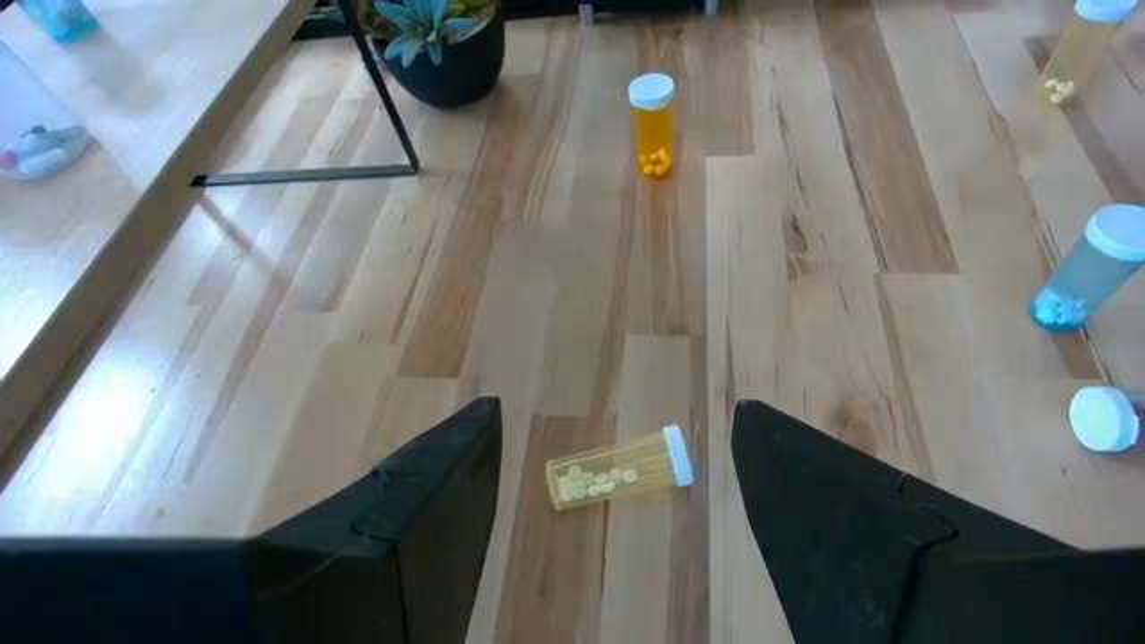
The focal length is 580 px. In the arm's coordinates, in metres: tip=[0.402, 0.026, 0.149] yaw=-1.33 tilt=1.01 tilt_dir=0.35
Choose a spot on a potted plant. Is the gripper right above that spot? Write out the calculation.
Potted plant: at (439, 36)
Spot straight below the gripper: (667, 612)
Gap right in the image ≈ -0.120 m
Gap up in the image ≈ 0.349 m
Image right, in the arm's axes = (cos(yaw), sin(yaw)) = (cos(-1.33), sin(-1.33)) = (0.238, -0.971)
Image up, in the arm's axes = (-sin(yaw), cos(yaw)) = (0.971, 0.238)
Move = gap right × image right + gap up × image up = -0.120 × (0.238, -0.971) + 0.349 × (0.971, 0.238) = (0.310, 0.200) m
New position = tip + move = (0.402, 0.026) + (0.310, 0.200) = (0.712, 0.226) m
Distance to move = √(0.310² + 0.200²) = 0.369 m
Lined up (within 0.02 m)? 0.369 ≥ 0.02, so no
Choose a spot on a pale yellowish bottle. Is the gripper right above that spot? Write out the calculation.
Pale yellowish bottle: at (637, 466)
Spot straight below the gripper: (667, 612)
Gap right in the image ≈ -0.008 m
Gap up in the image ≈ 0.064 m
Image right, in the arm's axes = (cos(yaw), sin(yaw)) = (cos(-1.33), sin(-1.33)) = (0.238, -0.971)
Image up, in the arm's axes = (-sin(yaw), cos(yaw)) = (0.971, 0.238)
Move = gap right × image right + gap up × image up = -0.008 × (0.238, -0.971) + 0.064 × (0.971, 0.238) = (0.060, 0.023) m
New position = tip + move = (0.402, 0.026) + (0.060, 0.023) = (0.462, 0.049) m
Distance to move = √(0.060² + 0.023²) = 0.064 m
Lined up (within 0.02 m)? 0.064 ≥ 0.02, so no
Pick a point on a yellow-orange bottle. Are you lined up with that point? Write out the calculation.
Yellow-orange bottle: at (653, 86)
Spot straight below the gripper: (667, 612)
Gap right in the image ≈ 0.019 m, ignoring height (the point only appears left of the landing spot because of the viewpoint)
Gap up in the image ≈ 0.271 m
Image right, in the arm's axes = (cos(yaw), sin(yaw)) = (cos(-1.33), sin(-1.33)) = (0.238, -0.971)
Image up, in the arm's axes = (-sin(yaw), cos(yaw)) = (0.971, 0.238)
Move = gap right × image right + gap up × image up = 0.019 × (0.238, -0.971) + 0.271 × (0.971, 0.238) = (0.268, 0.046) m
New position = tip + move = (0.402, 0.026) + (0.268, 0.046) = (0.670, 0.072) m
Distance to move = √(0.268² + 0.046²) = 0.272 m
Lined up (within 0.02 m)? 0.272 ≥ 0.02, so no
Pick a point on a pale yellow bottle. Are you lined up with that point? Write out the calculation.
Pale yellow bottle: at (1079, 54)
Spot straight below the gripper: (667, 612)
Gap right in the image ≈ 0.281 m
Gap up in the image ≈ 0.298 m
Image right, in the arm's axes = (cos(yaw), sin(yaw)) = (cos(-1.33), sin(-1.33)) = (0.238, -0.971)
Image up, in the arm's axes = (-sin(yaw), cos(yaw)) = (0.971, 0.238)
Move = gap right × image right + gap up × image up = 0.281 × (0.238, -0.971) + 0.298 × (0.971, 0.238) = (0.356, -0.202) m
New position = tip + move = (0.402, 0.026) + (0.356, -0.202) = (0.758, -0.176) m
Distance to move = √(0.356² + (-0.202)²) = 0.409 m
Lined up (within 0.02 m)? 0.409 ≥ 0.02, so no
